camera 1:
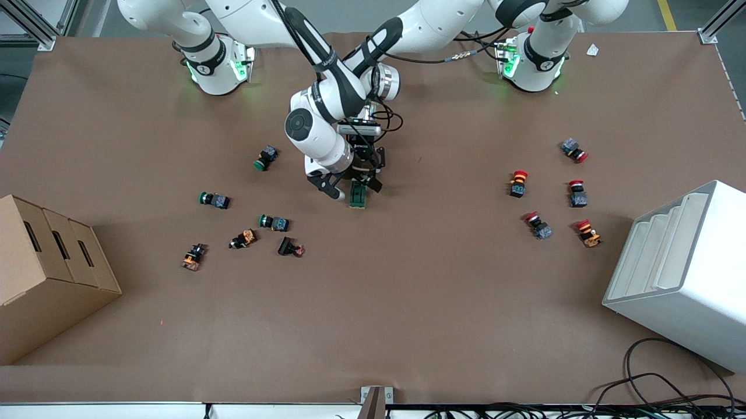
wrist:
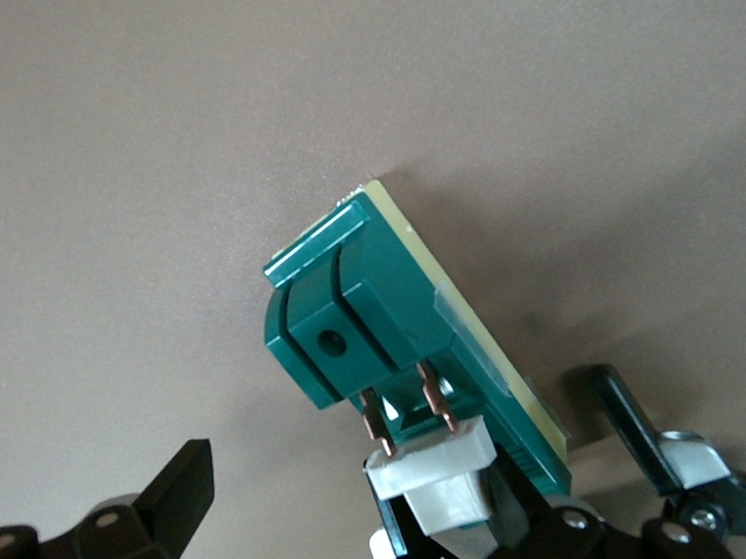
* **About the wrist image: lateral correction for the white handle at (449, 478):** 1.3 inches to the right
